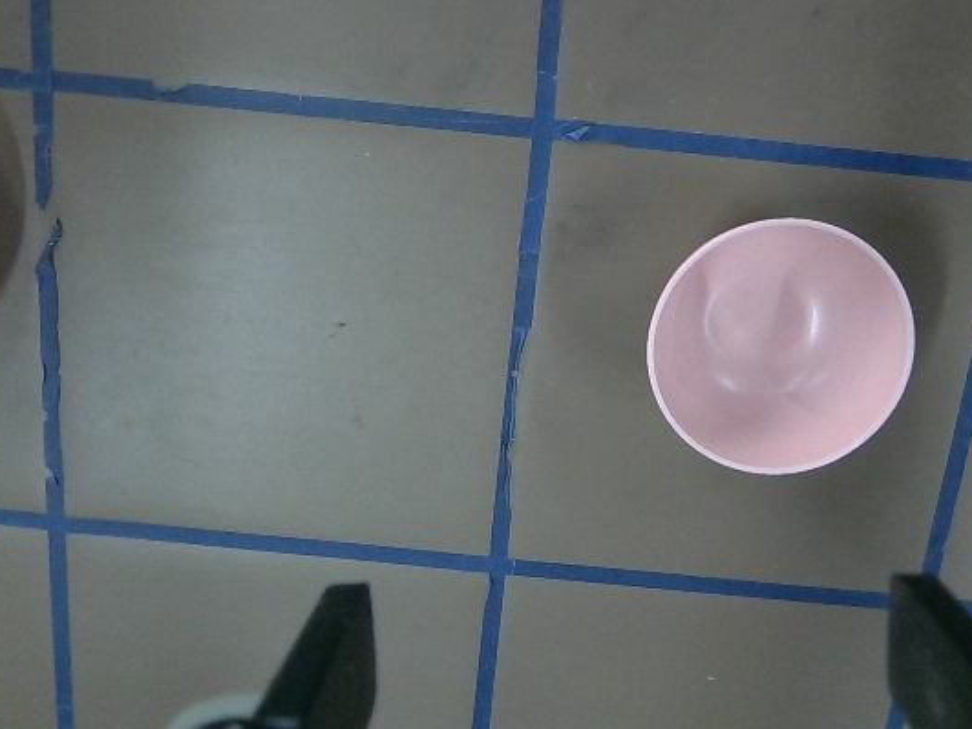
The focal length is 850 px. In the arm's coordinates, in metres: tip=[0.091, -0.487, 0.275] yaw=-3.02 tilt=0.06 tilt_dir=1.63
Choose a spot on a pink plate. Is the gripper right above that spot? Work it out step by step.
Pink plate: at (781, 331)
Going straight down, the gripper lands at: (592, 316)
Gap right in the image ≈ 0.096 m
Gap up in the image ≈ -0.010 m
Image right, in the arm's axes = (cos(yaw), sin(yaw)) = (cos(-3.02), sin(-3.02)) = (-0.993, -0.121)
Image up, in the arm's axes = (-sin(yaw), cos(yaw)) = (0.121, -0.993)
Move = gap right × image right + gap up × image up = 0.096 × (-0.993, -0.121) + (-0.010) × (0.121, -0.993) = (-0.097, -0.002) m
Target = tip + move = (0.091, -0.487) + (-0.097, -0.002) = (-0.006, -0.489) m
Distance to move = √((-0.097)² + (-0.002)²) = 0.097 m
Lined up (within 0.02 m)? 0.097 ≥ 0.02, so no
